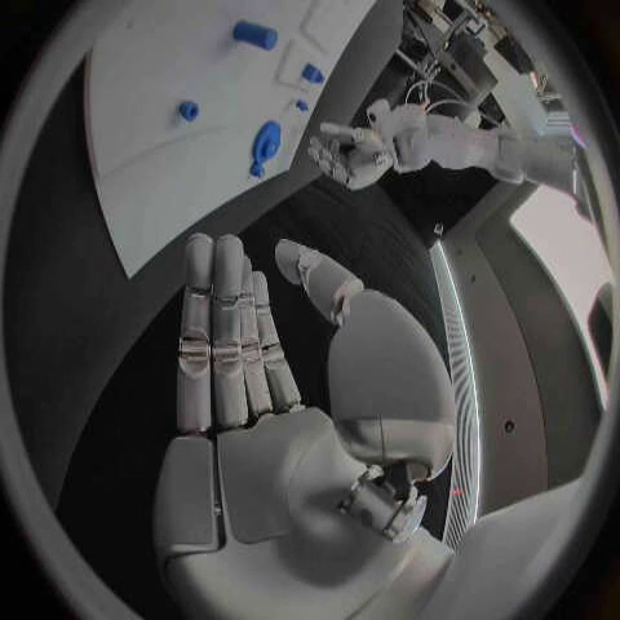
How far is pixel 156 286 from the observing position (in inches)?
8.17

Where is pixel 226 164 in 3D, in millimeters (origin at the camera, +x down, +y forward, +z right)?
(-163, 197, -111)

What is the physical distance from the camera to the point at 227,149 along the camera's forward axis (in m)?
0.179

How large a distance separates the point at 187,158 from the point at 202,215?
3.58 inches

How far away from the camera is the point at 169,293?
0.797 ft

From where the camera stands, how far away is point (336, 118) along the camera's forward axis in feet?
1.367

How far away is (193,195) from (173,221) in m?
0.036

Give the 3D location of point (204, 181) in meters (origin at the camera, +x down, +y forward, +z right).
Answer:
(-0.133, 0.180, -0.131)

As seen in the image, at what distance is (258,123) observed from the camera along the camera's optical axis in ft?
0.628

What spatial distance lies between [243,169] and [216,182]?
0.194 feet

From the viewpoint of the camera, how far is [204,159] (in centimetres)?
15.6

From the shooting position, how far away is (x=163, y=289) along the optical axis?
225mm

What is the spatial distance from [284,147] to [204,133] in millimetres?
226

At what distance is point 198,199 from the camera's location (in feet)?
0.619

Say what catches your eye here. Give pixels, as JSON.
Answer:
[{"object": "pale lit strip", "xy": [455, 330]}]
